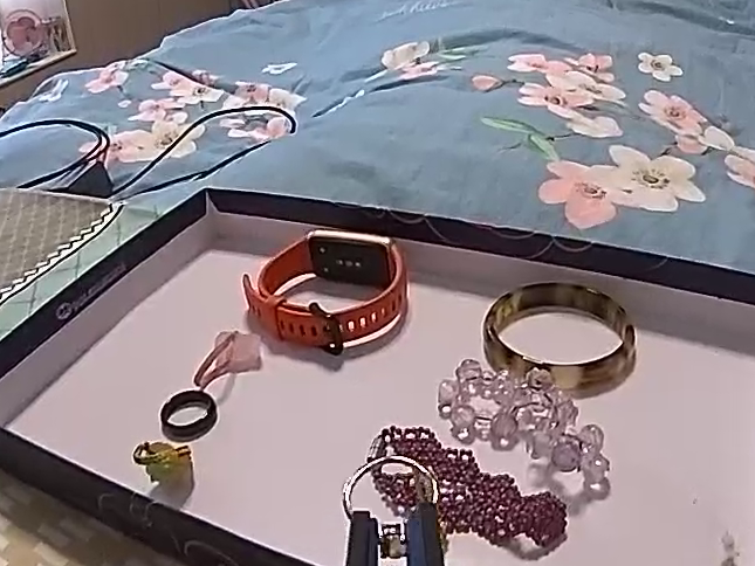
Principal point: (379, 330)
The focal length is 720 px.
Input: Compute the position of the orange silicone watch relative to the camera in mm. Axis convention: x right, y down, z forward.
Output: -30, -47, 332
